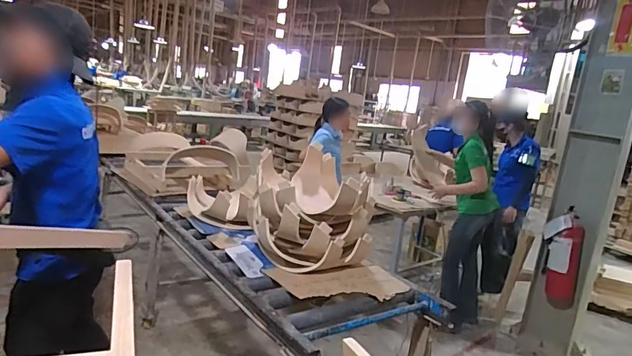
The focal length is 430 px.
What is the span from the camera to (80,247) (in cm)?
126.7

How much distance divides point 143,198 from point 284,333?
143.4cm

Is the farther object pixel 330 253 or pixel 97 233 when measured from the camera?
pixel 330 253

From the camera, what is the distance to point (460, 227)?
277.6cm

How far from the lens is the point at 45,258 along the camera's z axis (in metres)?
1.261

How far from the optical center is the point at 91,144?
127.0cm

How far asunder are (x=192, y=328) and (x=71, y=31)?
1.721 meters

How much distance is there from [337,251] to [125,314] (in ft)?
3.555

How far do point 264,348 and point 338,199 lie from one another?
3.986ft

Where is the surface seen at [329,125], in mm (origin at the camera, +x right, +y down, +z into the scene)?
(90, -342, 2774)

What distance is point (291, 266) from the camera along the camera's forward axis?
1721mm

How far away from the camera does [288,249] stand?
5.634ft

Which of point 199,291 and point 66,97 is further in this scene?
point 199,291

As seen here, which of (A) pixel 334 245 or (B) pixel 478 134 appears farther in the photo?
(B) pixel 478 134

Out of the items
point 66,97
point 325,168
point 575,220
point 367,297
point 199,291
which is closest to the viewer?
point 66,97

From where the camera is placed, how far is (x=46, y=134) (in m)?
1.113

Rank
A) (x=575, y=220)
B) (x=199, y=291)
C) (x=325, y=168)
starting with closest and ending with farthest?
1. (x=325, y=168)
2. (x=575, y=220)
3. (x=199, y=291)

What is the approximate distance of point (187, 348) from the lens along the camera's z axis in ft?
7.398

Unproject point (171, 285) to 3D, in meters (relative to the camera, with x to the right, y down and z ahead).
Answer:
(-0.813, 0.606, 2.418)

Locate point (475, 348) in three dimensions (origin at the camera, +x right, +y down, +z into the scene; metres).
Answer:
(0.972, 1.034, 2.606)

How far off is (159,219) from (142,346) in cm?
64.9

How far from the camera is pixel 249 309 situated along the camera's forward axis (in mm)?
1533

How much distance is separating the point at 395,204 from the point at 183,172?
51.35 inches
